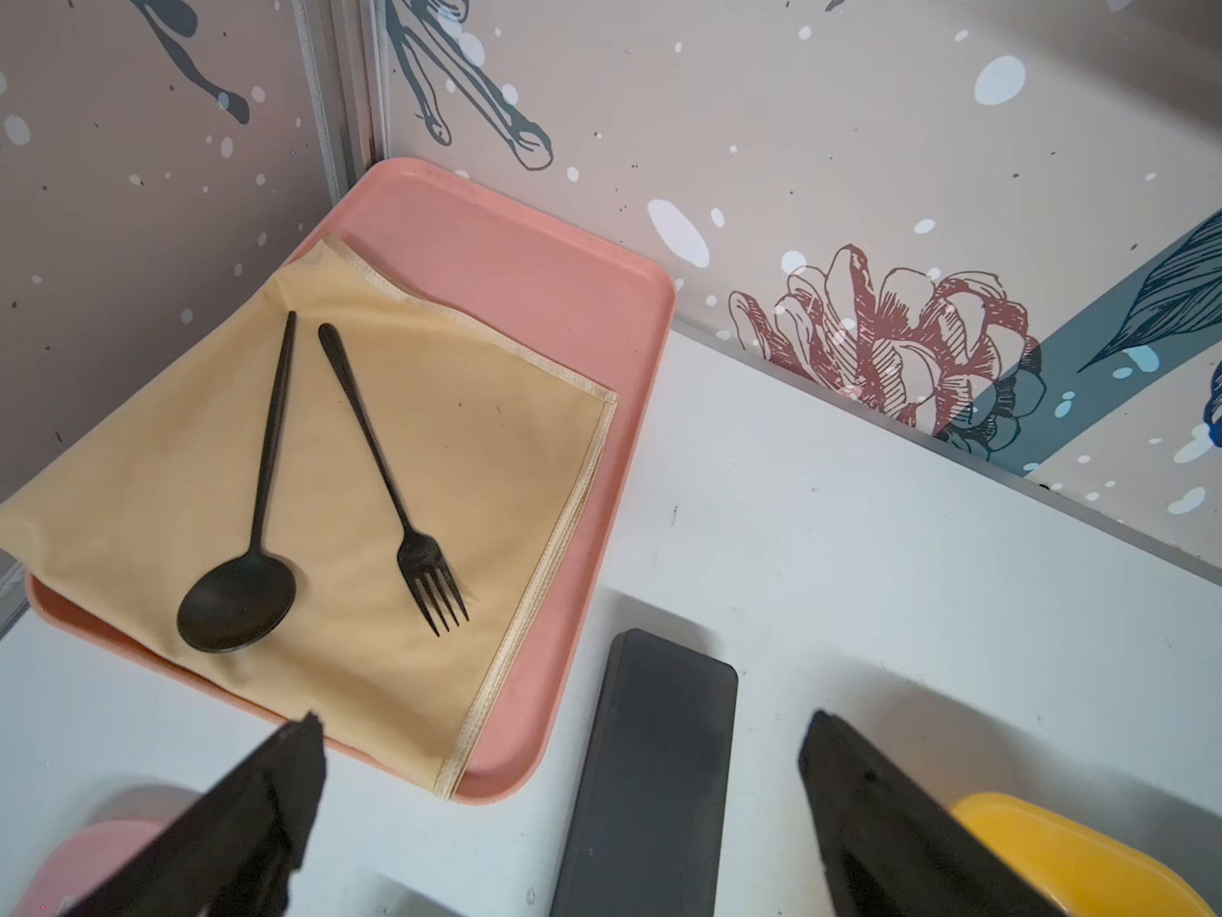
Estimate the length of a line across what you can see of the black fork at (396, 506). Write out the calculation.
Physical span ≈ 19.8 cm
Edges: (318, 331), (447, 619)
Span in pixels = √((447 - 318)² + (619 - 331)²) = 316 px
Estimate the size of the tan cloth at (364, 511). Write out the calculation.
Physical span ≈ 24.2 cm
Edges: (142, 388), (537, 607)
Span in pixels = √((537 - 142)² + (607 - 388)²) = 452 px
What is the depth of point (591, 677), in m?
0.289
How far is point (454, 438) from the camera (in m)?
0.330
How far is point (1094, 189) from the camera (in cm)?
31.0
